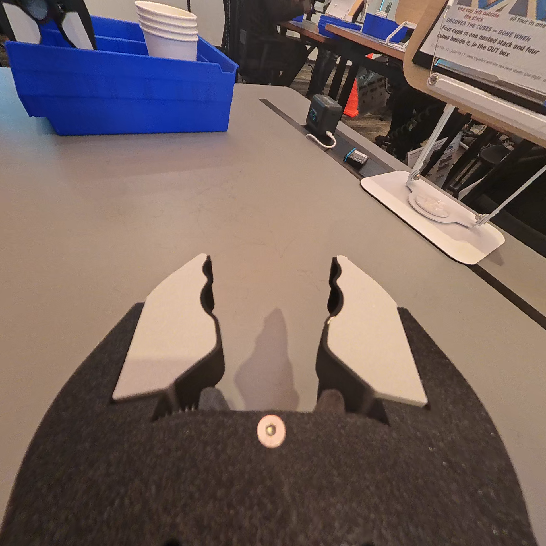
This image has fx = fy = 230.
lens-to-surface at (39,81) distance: 0.279 m
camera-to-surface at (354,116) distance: 3.303 m
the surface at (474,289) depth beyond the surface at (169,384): 0.238 m
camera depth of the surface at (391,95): 2.303 m
